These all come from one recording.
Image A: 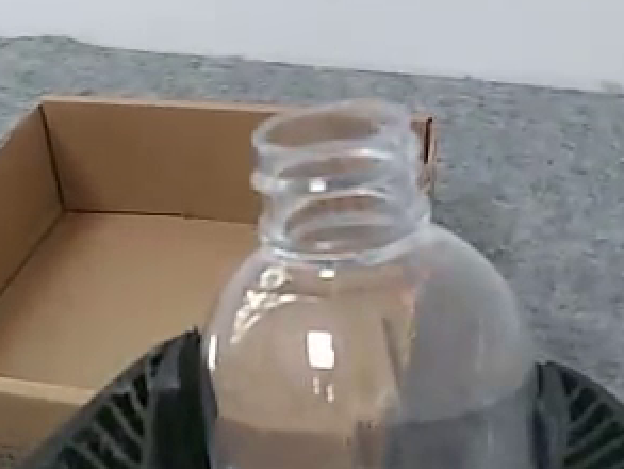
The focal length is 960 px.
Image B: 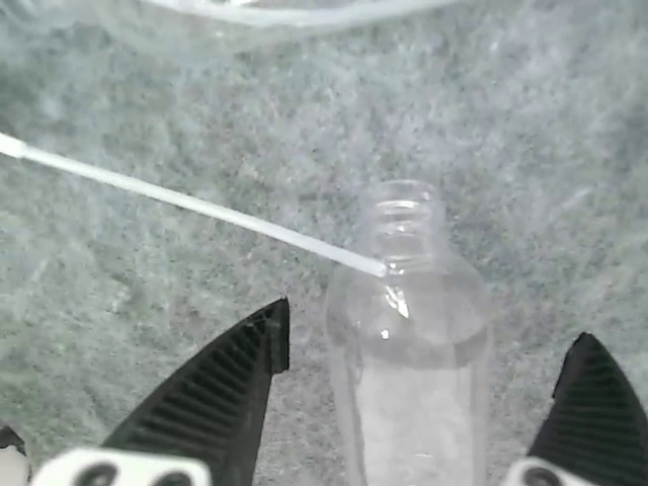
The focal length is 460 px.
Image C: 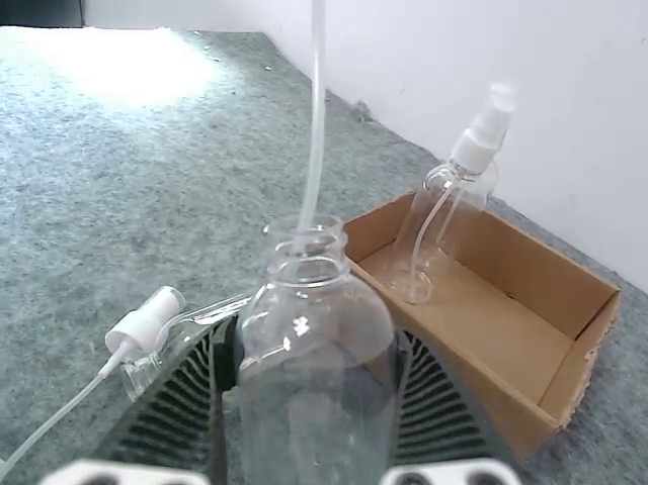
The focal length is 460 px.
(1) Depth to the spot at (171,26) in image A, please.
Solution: 49.7 centimetres
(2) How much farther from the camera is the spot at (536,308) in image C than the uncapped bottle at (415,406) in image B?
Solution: 21.2 centimetres
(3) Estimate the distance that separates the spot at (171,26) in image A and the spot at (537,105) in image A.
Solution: 19.8 centimetres
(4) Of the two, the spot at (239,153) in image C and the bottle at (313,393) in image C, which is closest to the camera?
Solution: the bottle at (313,393) in image C
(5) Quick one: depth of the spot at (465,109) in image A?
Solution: 41.3 centimetres
